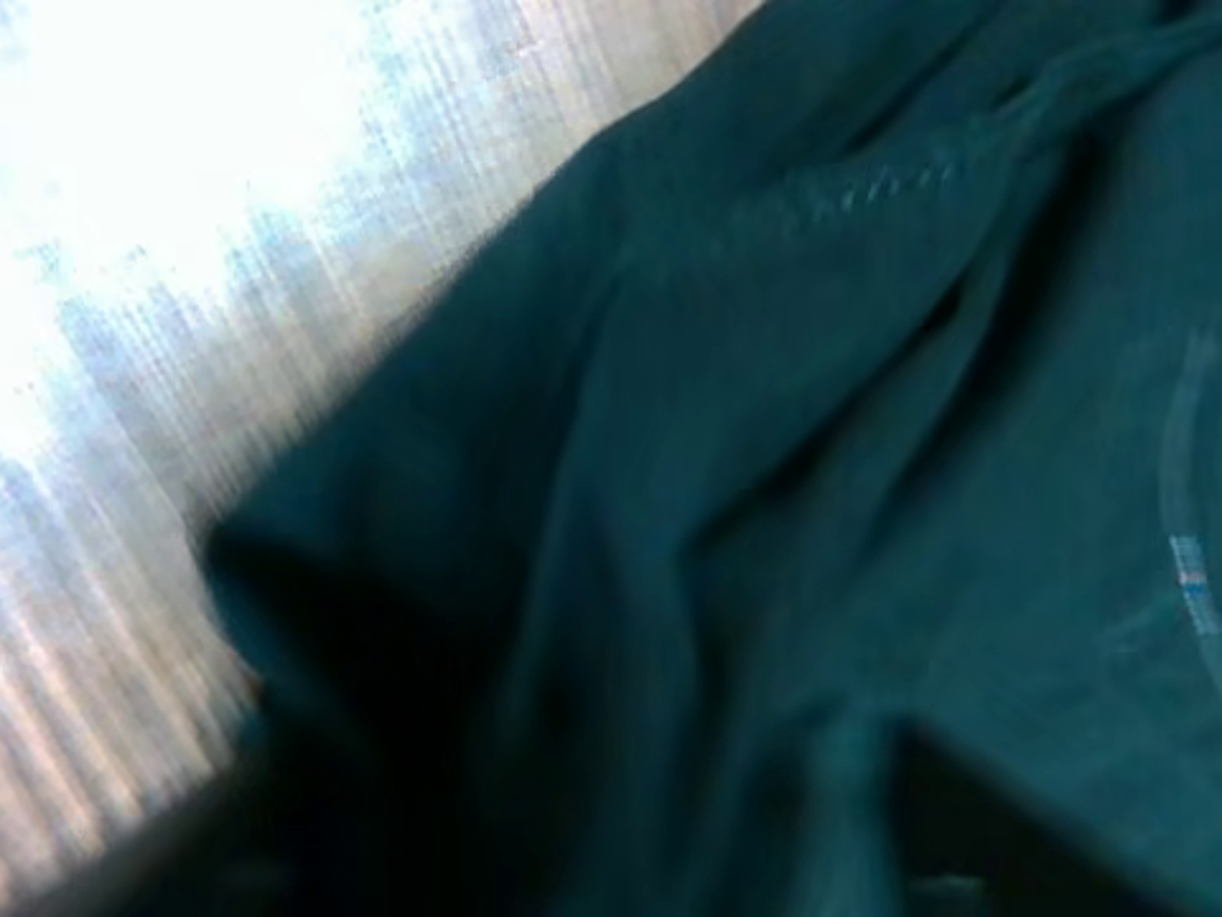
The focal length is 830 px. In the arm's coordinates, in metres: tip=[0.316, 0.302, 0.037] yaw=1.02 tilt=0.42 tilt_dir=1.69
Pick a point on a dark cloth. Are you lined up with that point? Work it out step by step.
Dark cloth: pixel (871, 449)
Going straight down, the gripper lands at: (508, 610)
Error right in the picture ≈ 0.066 m
Error up in the picture ≈ 0.024 m
Picture right, in the arm's axes = (cos(yaw), sin(yaw)) = (cos(1.02), sin(1.02)) = (0.523, 0.852)
Picture up, in the arm's axes = (-sin(yaw), cos(yaw)) = (-0.852, 0.523)
Move = error right × picture right + error up × picture up = 0.066 × (0.523, 0.852) + 0.024 × (-0.852, 0.523) = (0.014, 0.069) m
New position = tip + move = (0.316, 0.302) + (0.014, 0.069) = (0.330, 0.371) m
Distance to move = √(0.014² + 0.069²) = 0.070 m
Lined up (within 0.02 m)? 0.070 ≥ 0.02, so no
